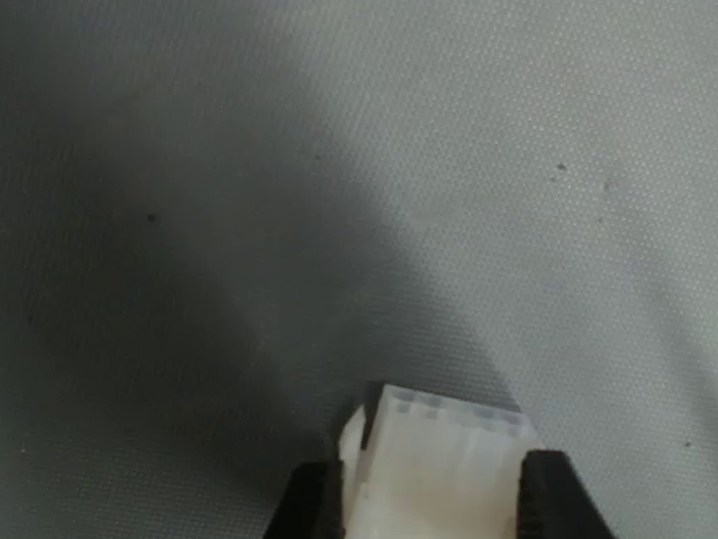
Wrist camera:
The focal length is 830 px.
Looking at this photo, what's the depth of the spot at pixel (80, 300)?
=> 0.120 m
Depth estimate for the spot at pixel (293, 349), please.
=> 0.122 m
i need the depth for the spot at pixel (262, 337)
=> 0.122 m
If I drew a straight line from the spot at pixel (293, 349) to the white terminal near (432, 492), how long would it be?
=> 0.029 m
Along the viewing direction, how far away is the spot at pixel (150, 139)?
=> 0.114 m
